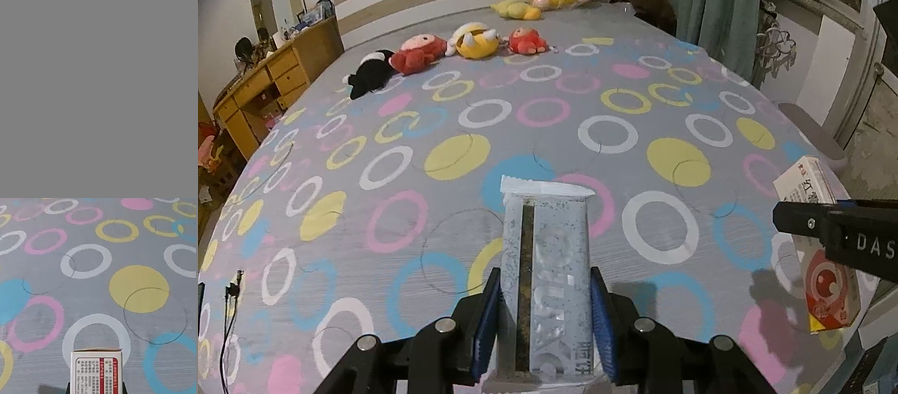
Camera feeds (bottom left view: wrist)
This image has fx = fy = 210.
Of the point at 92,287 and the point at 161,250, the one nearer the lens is the point at 92,287.
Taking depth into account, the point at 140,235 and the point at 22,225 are 33.2 centimetres apart.
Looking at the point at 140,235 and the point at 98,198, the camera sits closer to the point at 140,235.
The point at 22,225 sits 54.7 centimetres from the camera.
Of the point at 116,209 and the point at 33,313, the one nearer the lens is the point at 33,313.
